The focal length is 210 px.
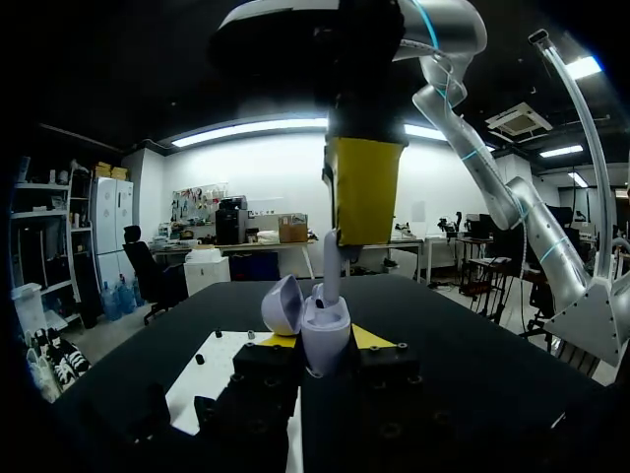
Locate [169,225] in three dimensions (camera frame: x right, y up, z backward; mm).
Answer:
(-2775, 400, -2820)

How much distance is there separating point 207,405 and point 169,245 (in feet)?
10.594

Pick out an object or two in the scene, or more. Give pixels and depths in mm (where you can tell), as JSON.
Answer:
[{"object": "pale earbud", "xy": [332, 267], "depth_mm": 85}, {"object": "lid", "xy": [283, 304]}, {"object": "earbud case", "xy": [324, 336], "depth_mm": 83}]

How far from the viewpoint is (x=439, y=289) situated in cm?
269.6

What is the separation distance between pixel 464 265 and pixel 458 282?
48.1 centimetres

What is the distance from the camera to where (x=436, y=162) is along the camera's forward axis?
122.44 inches

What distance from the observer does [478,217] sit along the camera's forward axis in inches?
123.39

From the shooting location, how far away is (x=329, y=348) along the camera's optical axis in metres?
0.085

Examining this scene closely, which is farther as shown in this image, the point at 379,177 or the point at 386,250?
the point at 386,250

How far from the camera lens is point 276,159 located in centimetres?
296.4

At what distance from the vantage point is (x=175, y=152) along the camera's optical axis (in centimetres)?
280.5

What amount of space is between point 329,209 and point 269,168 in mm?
1148

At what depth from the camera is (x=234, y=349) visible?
26.2 centimetres

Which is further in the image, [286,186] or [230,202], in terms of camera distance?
[286,186]

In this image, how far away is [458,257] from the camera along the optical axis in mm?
3071

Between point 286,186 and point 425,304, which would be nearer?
point 425,304

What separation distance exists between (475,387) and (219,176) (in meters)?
3.640

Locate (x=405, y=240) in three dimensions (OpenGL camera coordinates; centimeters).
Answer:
(87.6, 8.4, -230.1)
